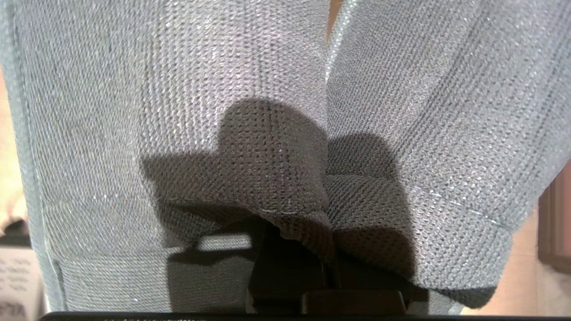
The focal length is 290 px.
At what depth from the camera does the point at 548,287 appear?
1.914 ft

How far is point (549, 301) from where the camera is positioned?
1.902ft

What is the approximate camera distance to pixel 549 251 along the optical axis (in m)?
0.578

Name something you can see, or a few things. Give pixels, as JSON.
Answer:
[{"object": "slippers", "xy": [250, 133]}]

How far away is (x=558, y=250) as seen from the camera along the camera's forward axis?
56.6cm

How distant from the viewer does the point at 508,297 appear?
1.900 feet
